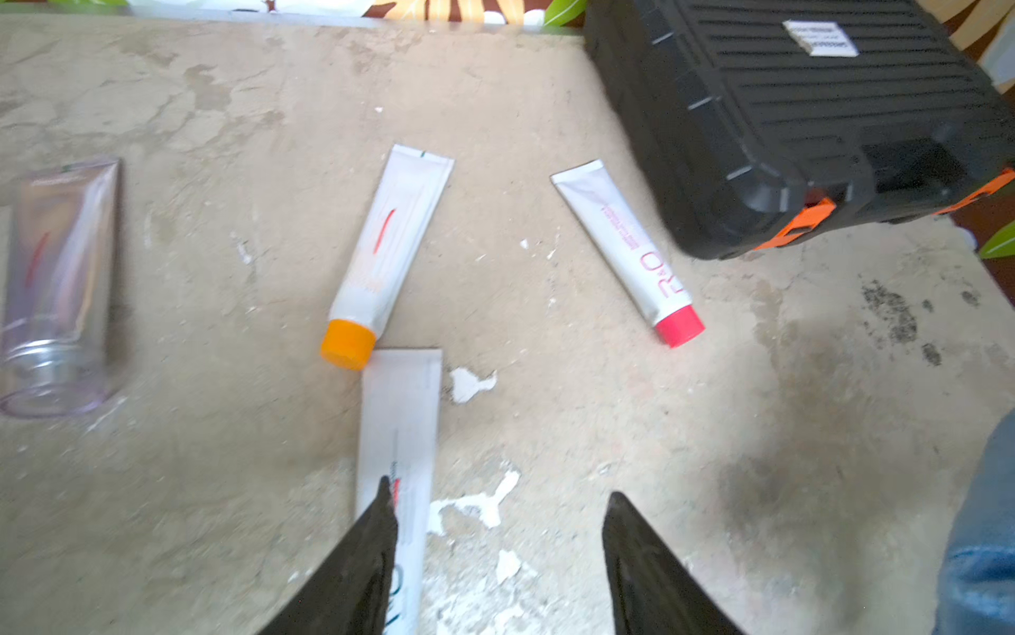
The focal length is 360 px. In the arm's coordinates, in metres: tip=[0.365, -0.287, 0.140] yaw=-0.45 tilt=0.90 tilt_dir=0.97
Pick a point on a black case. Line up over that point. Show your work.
Black case: at (796, 120)
Where the gripper would land: (465, 495)
Offset right in the picture ≈ 0.230 m
Offset up in the picture ≈ 0.237 m
Picture right, in the arm's axes = (cos(yaw), sin(yaw)) = (cos(-0.45), sin(-0.45)) = (0.900, -0.435)
Picture up, in the arm's axes = (-sin(yaw), cos(yaw)) = (0.435, 0.900)
Move = offset right · picture right + offset up · picture up = 0.230 · (0.900, -0.435) + 0.237 · (0.435, 0.900) = (0.310, 0.113) m
New position = tip + move = (0.365, -0.287) + (0.310, 0.113) = (0.675, -0.174) m
Length of the move = √(0.310² + 0.113²) = 0.330 m
Already lined up (within 0.02 m)? 0.330 ≥ 0.02, so no
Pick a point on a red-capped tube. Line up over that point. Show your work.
Red-capped tube: at (625, 247)
Where the gripper would land: (465, 495)
Offset right in the picture ≈ 0.112 m
Offset up in the picture ≈ 0.157 m
Picture right, in the arm's axes = (cos(yaw), sin(yaw)) = (cos(-0.45), sin(-0.45)) = (0.900, -0.435)
Picture up, in the arm's axes = (-sin(yaw), cos(yaw)) = (0.435, 0.900)
Move = offset right · picture right + offset up · picture up = 0.112 · (0.900, -0.435) + 0.157 · (0.435, 0.900) = (0.169, 0.093) m
New position = tip + move = (0.365, -0.287) + (0.169, 0.093) = (0.534, -0.194) m
Length of the move = √(0.169² + 0.093²) = 0.193 m
Already lined up (within 0.02 m)? 0.193 ≥ 0.02, so no
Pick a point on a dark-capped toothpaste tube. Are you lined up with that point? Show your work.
Dark-capped toothpaste tube: at (398, 418)
Where the gripper would land: (465, 495)
Offset right in the picture ≈ -0.041 m
Offset up in the picture ≈ 0.039 m
Picture right, in the arm's axes = (cos(yaw), sin(yaw)) = (cos(-0.45), sin(-0.45)) = (0.900, -0.435)
Picture up, in the arm's axes = (-sin(yaw), cos(yaw)) = (0.435, 0.900)
Move = offset right · picture right + offset up · picture up = -0.041 · (0.900, -0.435) + 0.039 · (0.435, 0.900) = (-0.020, 0.053) m
New position = tip + move = (0.365, -0.287) + (-0.020, 0.053) = (0.345, -0.234) m
Length of the move = √((-0.020)² + 0.053²) = 0.057 m
Lined up (within 0.02 m)? 0.057 ≥ 0.02, so no
